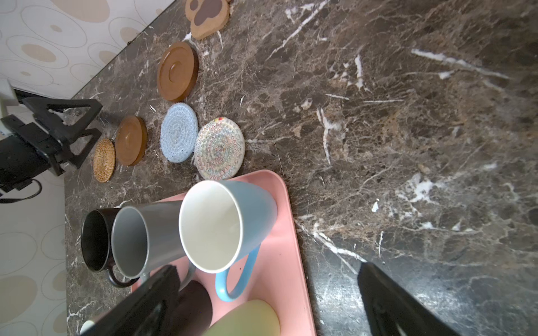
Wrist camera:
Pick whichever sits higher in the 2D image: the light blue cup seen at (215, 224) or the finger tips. The light blue cup seen at (215, 224).
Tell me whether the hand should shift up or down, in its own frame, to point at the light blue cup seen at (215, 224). down
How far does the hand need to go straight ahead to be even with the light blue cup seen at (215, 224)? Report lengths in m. 0.113
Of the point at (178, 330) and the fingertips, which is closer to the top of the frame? The fingertips.
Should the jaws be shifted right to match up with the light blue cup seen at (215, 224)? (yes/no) No.
